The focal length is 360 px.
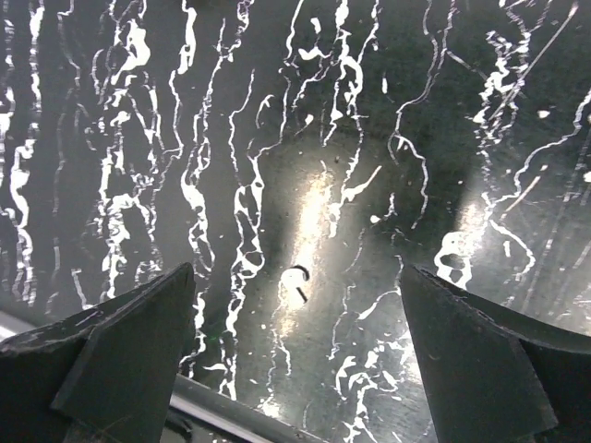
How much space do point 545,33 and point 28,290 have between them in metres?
0.530

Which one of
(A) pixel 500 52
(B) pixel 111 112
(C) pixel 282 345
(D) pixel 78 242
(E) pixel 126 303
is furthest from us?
(D) pixel 78 242

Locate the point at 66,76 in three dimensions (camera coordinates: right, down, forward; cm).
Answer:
(-22.6, -14.5, 34.7)

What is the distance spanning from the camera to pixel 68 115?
1.157 feet

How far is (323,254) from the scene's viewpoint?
0.286 meters

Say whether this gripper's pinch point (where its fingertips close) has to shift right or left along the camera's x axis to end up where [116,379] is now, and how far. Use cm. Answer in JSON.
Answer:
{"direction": "left", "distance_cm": 4.3}

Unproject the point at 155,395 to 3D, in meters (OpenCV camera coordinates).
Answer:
(-0.044, 0.052, 0.110)

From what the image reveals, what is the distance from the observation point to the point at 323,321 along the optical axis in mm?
294

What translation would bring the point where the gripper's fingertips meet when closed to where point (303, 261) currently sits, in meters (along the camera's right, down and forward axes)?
(0.005, 0.010, 0.143)

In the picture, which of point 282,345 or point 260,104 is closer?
point 260,104

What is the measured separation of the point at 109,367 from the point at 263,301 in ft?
0.745

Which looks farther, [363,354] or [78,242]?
[78,242]

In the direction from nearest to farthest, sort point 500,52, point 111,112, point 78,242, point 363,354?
point 500,52, point 363,354, point 111,112, point 78,242

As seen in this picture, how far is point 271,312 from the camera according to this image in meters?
0.308

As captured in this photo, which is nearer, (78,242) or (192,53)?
(192,53)

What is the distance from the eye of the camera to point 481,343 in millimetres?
82

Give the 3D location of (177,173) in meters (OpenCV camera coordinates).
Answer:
(-0.108, -0.046, 0.320)

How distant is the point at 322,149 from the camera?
10.87 inches

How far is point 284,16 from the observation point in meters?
0.272

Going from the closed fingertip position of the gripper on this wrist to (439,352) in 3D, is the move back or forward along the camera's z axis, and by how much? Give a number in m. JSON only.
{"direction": "back", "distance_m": 0.041}

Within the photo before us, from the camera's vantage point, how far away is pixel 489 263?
248mm

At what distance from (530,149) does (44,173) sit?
17.27 inches

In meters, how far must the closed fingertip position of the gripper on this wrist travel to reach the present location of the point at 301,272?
0.141

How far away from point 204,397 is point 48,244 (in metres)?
0.233

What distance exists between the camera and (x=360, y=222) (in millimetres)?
274

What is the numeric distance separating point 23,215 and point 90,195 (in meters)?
0.103

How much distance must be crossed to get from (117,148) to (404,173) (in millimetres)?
261
